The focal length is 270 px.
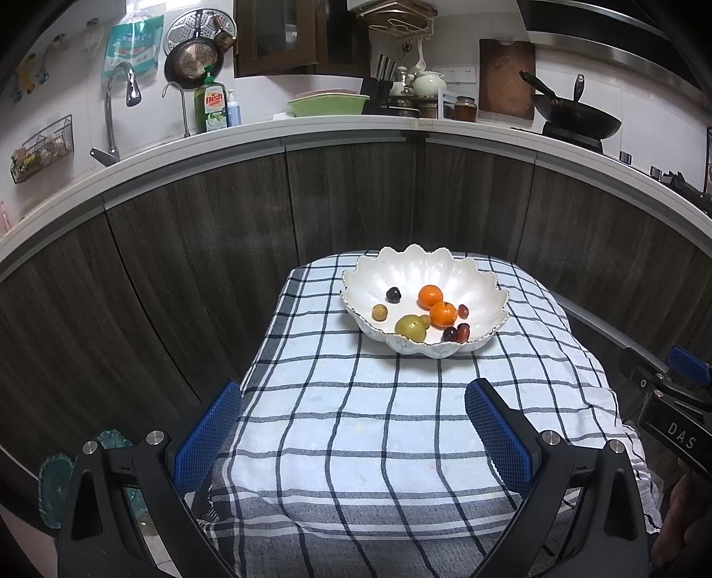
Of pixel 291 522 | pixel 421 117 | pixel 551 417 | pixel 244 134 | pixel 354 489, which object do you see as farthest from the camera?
pixel 421 117

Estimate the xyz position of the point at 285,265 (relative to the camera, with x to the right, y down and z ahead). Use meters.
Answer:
(-0.167, -0.095, 0.666)

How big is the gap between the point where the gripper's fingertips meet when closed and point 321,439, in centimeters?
21.2

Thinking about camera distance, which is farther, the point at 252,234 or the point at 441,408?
the point at 252,234

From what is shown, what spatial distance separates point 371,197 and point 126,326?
714 mm

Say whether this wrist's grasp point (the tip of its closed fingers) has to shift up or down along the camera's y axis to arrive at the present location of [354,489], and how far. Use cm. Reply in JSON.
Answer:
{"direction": "down", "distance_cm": 16.4}

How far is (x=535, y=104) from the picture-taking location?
1.804 ft

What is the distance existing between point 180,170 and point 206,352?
0.440m

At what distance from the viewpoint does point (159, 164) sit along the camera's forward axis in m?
0.353

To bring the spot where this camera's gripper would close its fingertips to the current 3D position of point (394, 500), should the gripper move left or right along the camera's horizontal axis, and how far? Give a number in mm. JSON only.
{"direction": "right", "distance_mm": 43}

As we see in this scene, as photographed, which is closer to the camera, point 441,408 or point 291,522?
point 291,522

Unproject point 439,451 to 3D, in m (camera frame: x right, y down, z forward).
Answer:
(0.101, 0.172, 0.274)

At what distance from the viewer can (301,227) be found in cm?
64.4

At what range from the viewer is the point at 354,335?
44.2 cm

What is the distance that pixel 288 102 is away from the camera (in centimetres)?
83.5

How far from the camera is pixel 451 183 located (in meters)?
0.713

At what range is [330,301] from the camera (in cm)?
51.4

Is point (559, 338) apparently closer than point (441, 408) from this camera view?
No

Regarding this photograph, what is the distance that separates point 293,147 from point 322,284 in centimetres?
31.6

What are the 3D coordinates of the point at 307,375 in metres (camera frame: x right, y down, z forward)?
(-0.065, 0.104, 0.377)

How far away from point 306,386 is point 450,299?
0.312 metres

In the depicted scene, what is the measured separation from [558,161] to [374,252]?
52.5 cm

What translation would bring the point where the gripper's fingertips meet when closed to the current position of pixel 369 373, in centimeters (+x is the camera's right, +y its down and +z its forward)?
(2.4, 6.5, 24.9)

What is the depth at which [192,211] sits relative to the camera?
1.485ft

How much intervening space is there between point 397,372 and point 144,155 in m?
0.557

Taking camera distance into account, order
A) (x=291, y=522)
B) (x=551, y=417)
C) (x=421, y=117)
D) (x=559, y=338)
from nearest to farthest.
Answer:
1. (x=291, y=522)
2. (x=551, y=417)
3. (x=559, y=338)
4. (x=421, y=117)

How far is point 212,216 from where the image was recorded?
487mm
